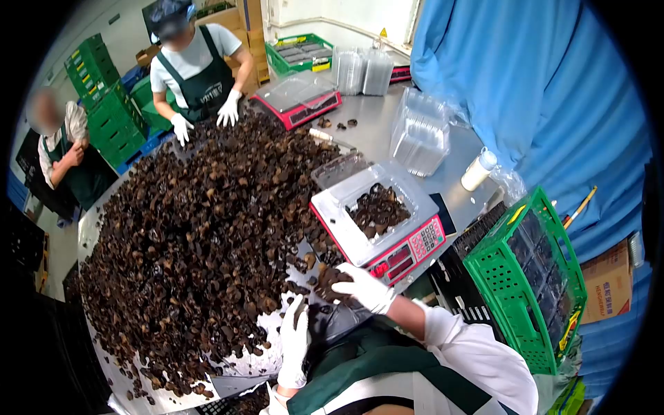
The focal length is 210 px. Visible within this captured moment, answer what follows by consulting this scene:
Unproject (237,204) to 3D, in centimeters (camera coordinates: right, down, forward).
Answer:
(-26.7, -2.4, 55.5)

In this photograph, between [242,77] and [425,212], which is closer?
[425,212]

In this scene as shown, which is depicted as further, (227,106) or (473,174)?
(227,106)

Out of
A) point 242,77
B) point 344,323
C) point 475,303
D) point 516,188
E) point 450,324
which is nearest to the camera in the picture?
point 450,324

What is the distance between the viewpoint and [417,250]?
556 millimetres

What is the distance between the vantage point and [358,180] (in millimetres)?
557

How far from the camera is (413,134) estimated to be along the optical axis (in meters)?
0.621

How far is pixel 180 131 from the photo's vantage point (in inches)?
29.12

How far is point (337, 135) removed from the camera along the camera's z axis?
32.56 inches

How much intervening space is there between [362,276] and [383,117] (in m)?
0.942

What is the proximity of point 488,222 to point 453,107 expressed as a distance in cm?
63.0

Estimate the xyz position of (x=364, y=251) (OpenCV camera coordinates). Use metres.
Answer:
(0.077, 0.097, 0.518)

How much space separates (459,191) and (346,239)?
520 mm

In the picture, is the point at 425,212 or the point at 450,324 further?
the point at 425,212

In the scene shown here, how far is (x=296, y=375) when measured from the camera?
326 mm

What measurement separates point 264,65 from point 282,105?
7.142 feet

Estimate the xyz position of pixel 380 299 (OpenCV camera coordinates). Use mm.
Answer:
(90, 163, 371)

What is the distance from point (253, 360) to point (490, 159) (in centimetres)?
98.3

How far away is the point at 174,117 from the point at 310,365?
112.6 cm

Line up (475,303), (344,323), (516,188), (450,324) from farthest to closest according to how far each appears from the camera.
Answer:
(516,188)
(475,303)
(344,323)
(450,324)

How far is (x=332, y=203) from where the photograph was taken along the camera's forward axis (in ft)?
1.775

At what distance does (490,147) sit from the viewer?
0.887 meters

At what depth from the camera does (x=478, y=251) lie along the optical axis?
0.527m
